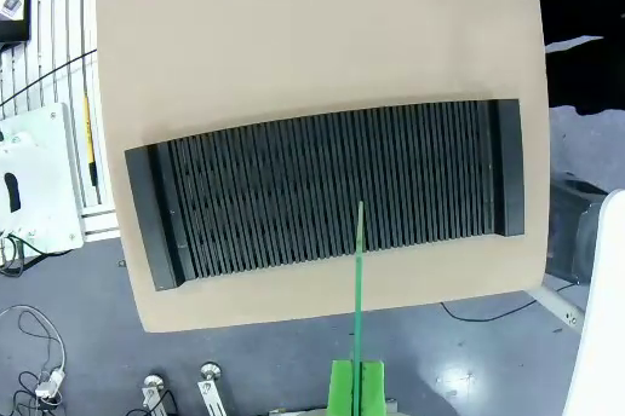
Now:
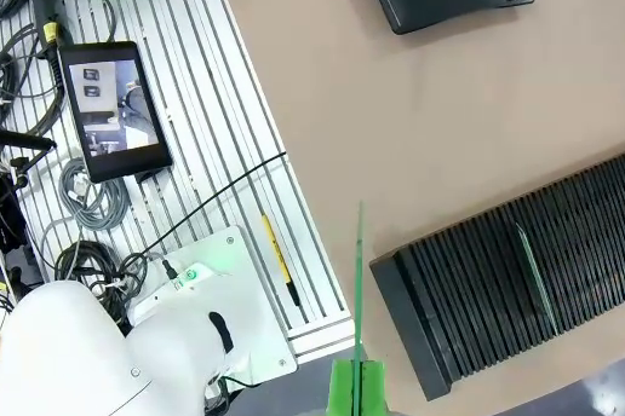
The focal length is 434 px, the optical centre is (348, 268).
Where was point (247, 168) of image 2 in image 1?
[84, 51]
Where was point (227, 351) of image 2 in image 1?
[12, 210]
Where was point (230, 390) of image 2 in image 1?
[26, 254]
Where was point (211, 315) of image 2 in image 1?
[7, 175]
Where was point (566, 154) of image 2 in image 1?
[353, 90]
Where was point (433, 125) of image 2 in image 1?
[225, 36]
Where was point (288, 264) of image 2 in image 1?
[95, 146]
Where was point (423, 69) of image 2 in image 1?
out of view
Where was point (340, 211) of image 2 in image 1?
[124, 100]
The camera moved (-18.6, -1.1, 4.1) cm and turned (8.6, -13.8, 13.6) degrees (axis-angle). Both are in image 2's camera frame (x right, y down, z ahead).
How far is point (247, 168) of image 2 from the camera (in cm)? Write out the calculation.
Same point in image 1: (84, 51)
Lens distortion: too large to triangulate
Depth by eye ≈ 63.8 cm
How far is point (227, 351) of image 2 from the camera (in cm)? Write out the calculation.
Same point in image 1: (12, 210)
Lens distortion: too large to triangulate
Depth by eye ≈ 53.2 cm
